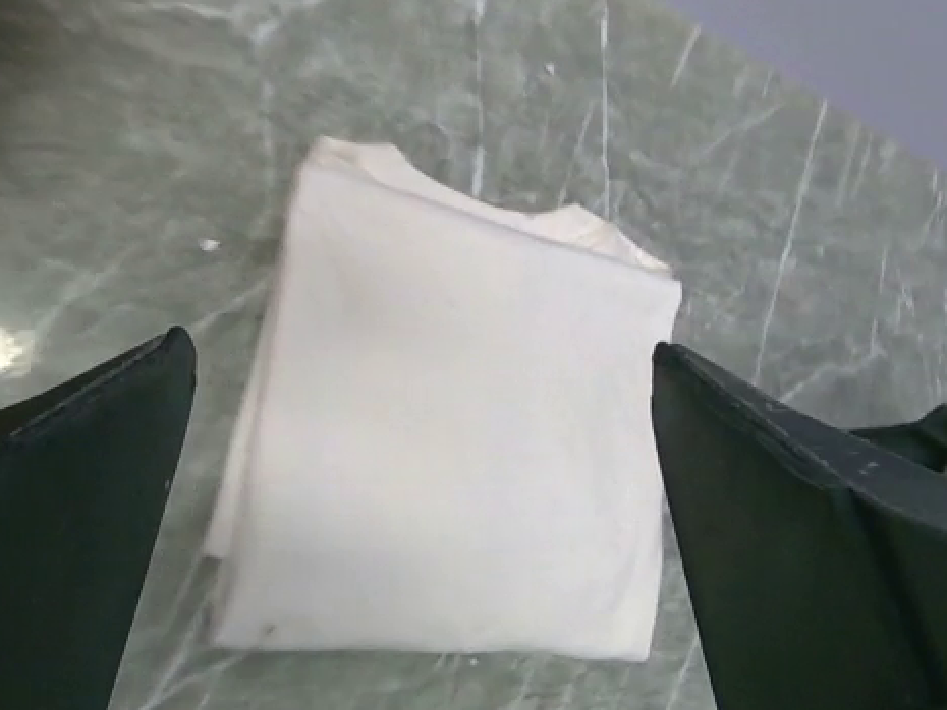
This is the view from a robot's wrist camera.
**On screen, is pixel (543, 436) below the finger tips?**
Yes.

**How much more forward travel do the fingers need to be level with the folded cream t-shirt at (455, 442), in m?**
0.105 metres in the pointing direction.

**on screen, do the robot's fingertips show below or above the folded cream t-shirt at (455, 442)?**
The robot's fingertips appear above the folded cream t-shirt at (455, 442) in the shot.

